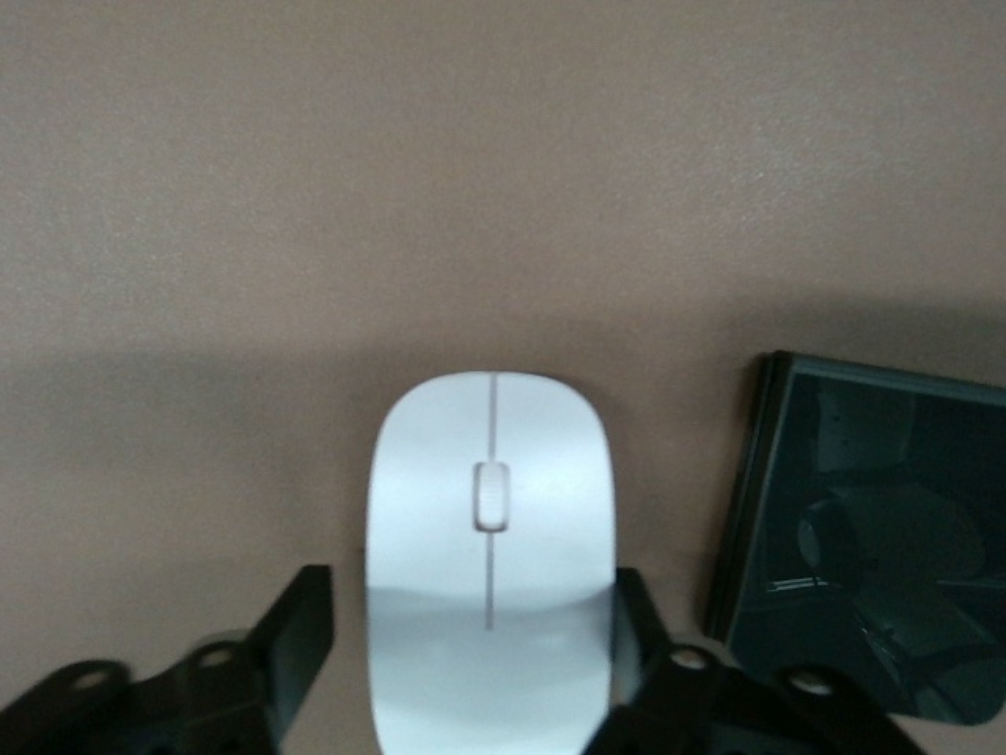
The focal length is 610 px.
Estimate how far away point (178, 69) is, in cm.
14.3
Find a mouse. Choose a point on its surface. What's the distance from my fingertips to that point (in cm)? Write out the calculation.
Where the fingertips would meet: at (469, 614), depth ≈ 16.4 cm
Mouse: at (491, 502), depth ≈ 13.4 cm
Forward = object depth - fingertip depth = 13.4 - 16.4 = -3.0 cm
Right of the fingertips ≈ 0.7 cm
Down from the fingertips ≈ -3.6 cm
Straight-line distance = sqrt(forward^2 + right^2 + down^2) = sqrt((-3.0)^2 + 0.7^2 + (-3.6)^2) = 4.7 cm
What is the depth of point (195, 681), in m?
0.105
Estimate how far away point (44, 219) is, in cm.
14.9
